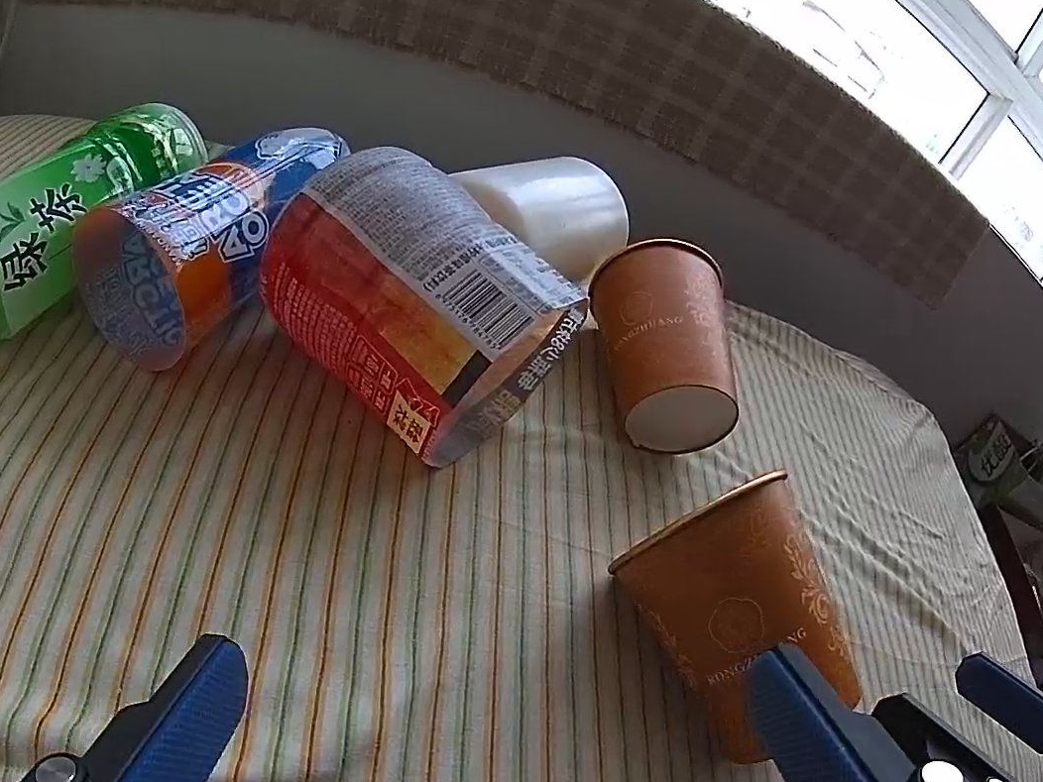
In a depth image where larger numbers mean farther from the camera, which would have the smaller value, the green tea bottle located at (62, 211) or the white cup?
Answer: the green tea bottle
After exchanging the positions of the orange soda bottle located at (183, 263) and the white cup, would the camera see the white cup as the more distant of the two?
Answer: no
If the photo were rotated 180 degrees, would the green tea bottle located at (62, 211) be to the left or right of the red-labelled bottle located at (411, 291)?
Answer: right
If someone said the orange soda bottle located at (183, 263) is to the right of the red-labelled bottle located at (411, 291) in this photo, would they be wrong?
Answer: yes
Is it wrong to say the orange soda bottle located at (183, 263) isn't to the right of the white cup?
Answer: no
If a box is put right beside the green tea bottle located at (62, 211) on its left-hand side in the picture, is it horizontally closer to the white cup than the green tea bottle located at (62, 211) is?
Answer: no
